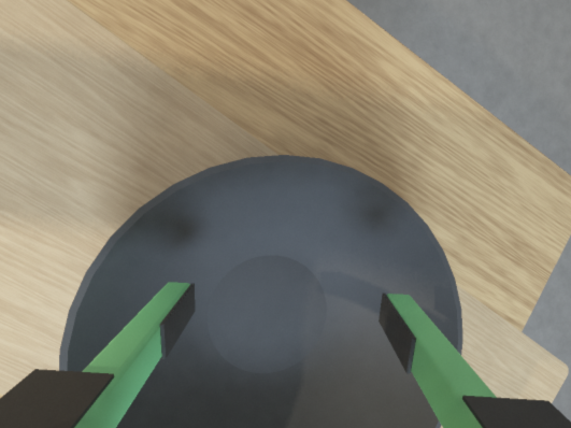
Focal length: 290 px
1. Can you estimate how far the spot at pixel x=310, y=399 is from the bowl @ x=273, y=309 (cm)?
Approx. 6.5 centimetres
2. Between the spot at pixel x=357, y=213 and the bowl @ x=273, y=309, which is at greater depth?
The bowl @ x=273, y=309
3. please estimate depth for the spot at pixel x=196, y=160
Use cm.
Approx. 17.9 centimetres
